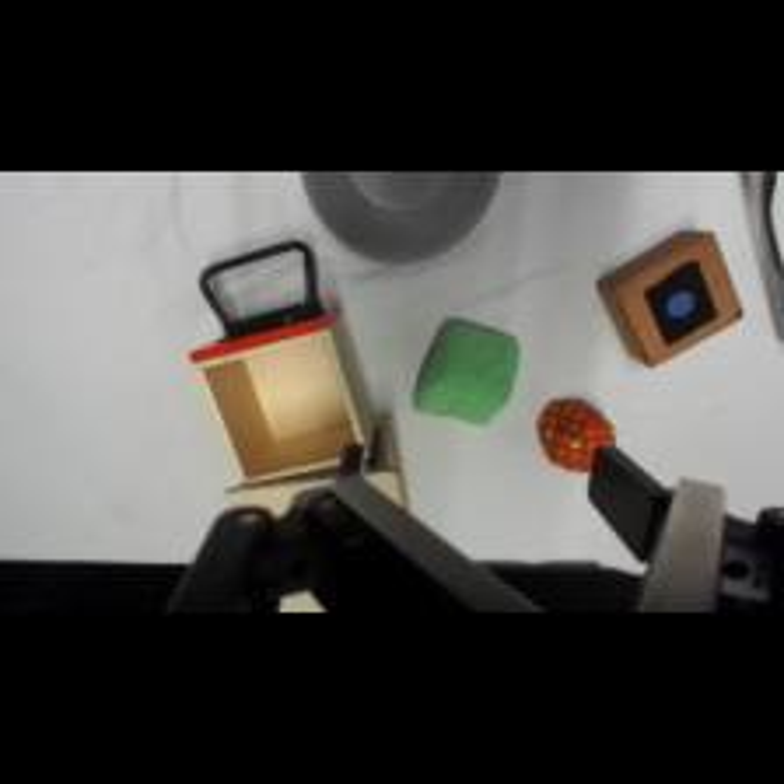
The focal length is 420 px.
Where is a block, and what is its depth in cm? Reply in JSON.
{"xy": [680, 292], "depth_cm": 36.9}
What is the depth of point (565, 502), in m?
0.492
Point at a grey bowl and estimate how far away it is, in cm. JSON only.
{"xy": [383, 215], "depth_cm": 32.6}
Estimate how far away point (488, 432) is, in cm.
45.8
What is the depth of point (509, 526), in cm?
50.4
